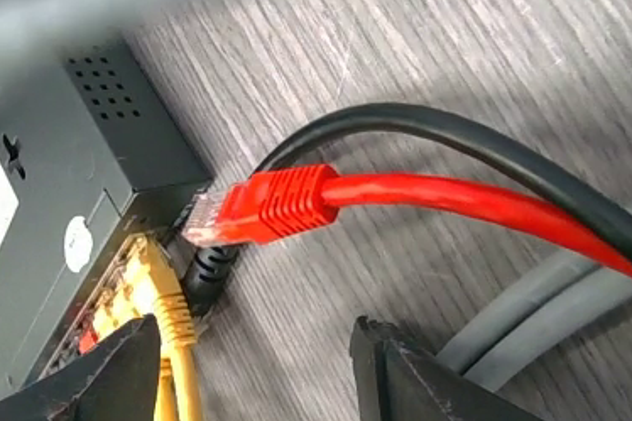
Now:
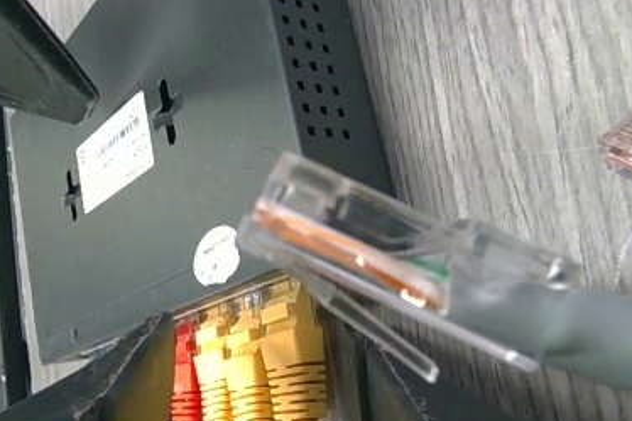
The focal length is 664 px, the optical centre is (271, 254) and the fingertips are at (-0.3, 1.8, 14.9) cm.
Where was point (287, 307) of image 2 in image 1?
[140, 259]
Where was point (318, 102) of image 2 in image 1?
[106, 96]
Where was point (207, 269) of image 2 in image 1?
[75, 259]
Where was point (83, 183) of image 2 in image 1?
out of view
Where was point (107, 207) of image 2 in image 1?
out of view
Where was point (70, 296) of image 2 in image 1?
out of view
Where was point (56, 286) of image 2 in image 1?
out of view
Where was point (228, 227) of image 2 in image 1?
[78, 216]
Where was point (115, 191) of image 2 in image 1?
[1, 242]
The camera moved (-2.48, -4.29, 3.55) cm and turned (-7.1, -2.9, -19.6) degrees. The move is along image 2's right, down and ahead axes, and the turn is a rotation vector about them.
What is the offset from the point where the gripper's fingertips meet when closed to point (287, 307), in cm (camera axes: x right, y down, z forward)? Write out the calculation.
In image 1: (140, 259)
Lens distortion: small
Corrected for the turn = (140, 259) rotated by (7.1, 2.9, 19.6) degrees = (193, 139)
Parallax in y = 139 - 307 = -168 px
Pixels from centre = 139 - 254 = -115 px
Depth = (focal length × move down - pixels from centre × move ahead) / parallax = (664 × (-4.29) - (-115) × 3.55) / (-168) = (-2848.56 - (-408.25)) / (-168) = -2440.31 / (-168) = 14.5 cm
Right of the camera = (x - centre x) × depth / focal length = (287 - 271) × 14.5 / 664 = 0.3 cm
Down from the camera = (y - centre y) × depth / focal length = (307 - 254) × 14.5 / 664 = 1.2 cm
From the fingertips = (right, down, depth) - fingertips = (0.3, 1.2, 14.5) - (-0.3, 1.8, 14.9) = (0.6, -0.6, -0.4) cm
Between the fingers? yes
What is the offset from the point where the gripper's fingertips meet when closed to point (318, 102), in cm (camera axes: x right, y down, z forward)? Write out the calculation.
In image 1: (106, 96)
Lens distortion: small
Corrected for the turn = (106, 96) rotated by (7.1, 2.9, 19.6) degrees = (213, -33)
Parallax in y = -33 - 102 = -135 px
Pixels from centre = -33 - 254 = -287 px
Depth = (focal length × move down - pixels from centre × move ahead) / parallax = (664 × (-4.29) - (-287) × 3.55) / (-135) = (-2848.56 - (-1018.85)) / (-135) = -1829.71 / (-135) = 13.6 cm
Right of the camera = (x - centre x) × depth / focal length = (318 - 271) × 13.6 / 664 = 1.0 cm
Down from the camera = (y - centre y) × depth / focal length = (102 - 254) × 13.6 / 664 = -3.1 cm
From the fingertips = (right, down, depth) - fingertips = (1.0, -3.1, 13.6) - (-0.3, 1.8, 14.9) = (1.3, -4.9, -1.3) cm
Between the fingers? no
